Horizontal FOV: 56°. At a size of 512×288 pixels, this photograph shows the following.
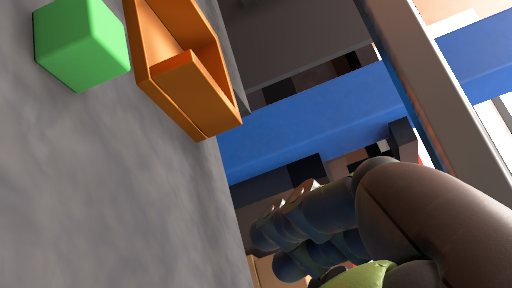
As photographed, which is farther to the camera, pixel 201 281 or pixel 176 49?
pixel 176 49

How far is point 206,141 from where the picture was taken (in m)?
0.62

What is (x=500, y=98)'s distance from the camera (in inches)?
164.86

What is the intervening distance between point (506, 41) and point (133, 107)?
2.11m

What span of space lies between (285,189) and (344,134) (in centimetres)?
38.2

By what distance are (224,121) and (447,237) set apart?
0.47 metres

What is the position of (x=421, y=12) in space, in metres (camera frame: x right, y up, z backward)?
(1.695, 1.347, -4.954)

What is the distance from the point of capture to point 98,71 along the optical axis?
31.9 cm

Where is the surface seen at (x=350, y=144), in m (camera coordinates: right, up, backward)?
(0.460, -0.002, -2.355)

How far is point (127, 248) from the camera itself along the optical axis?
0.32 meters

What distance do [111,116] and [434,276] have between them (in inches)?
12.91

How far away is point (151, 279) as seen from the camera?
33.9 cm

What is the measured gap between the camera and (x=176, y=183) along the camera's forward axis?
1.503 ft

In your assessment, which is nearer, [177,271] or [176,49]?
[177,271]

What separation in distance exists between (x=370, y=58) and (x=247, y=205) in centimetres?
95.4

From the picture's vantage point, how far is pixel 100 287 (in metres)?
0.28

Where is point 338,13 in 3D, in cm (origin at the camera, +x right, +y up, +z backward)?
(21.3, 33.7, -125.0)

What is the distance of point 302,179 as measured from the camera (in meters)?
2.31

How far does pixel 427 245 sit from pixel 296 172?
7.382 ft

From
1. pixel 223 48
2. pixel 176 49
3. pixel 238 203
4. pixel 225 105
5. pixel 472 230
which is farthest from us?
pixel 238 203

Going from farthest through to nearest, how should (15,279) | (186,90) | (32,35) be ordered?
(186,90), (32,35), (15,279)

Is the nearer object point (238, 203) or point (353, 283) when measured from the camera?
point (353, 283)

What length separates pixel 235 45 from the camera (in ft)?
4.30
